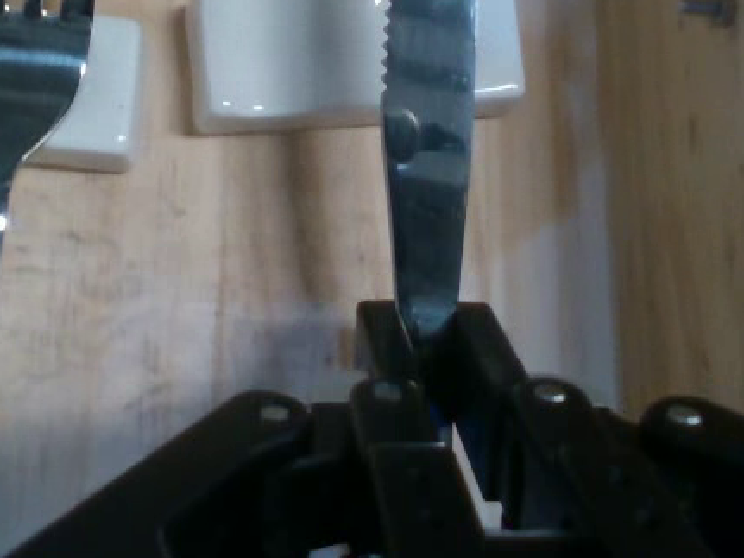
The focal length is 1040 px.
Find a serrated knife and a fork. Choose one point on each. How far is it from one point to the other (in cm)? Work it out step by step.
Serrated knife: pixel (430, 71), depth ~ 17.3 cm
Fork: pixel (4, 71), depth ~ 21.6 cm
Difference in the image plane ~ 8.0 cm
Depth difference = 21.6 - 17.3 = 4.3 cm
Total distance = sqrt(difference in the image plane**2 + depth difference**2) = sqrt(8.0**2 + 4.3**2) = 9.1 cm
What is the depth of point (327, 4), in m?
0.232
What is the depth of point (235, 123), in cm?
23.2
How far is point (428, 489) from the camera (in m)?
0.112
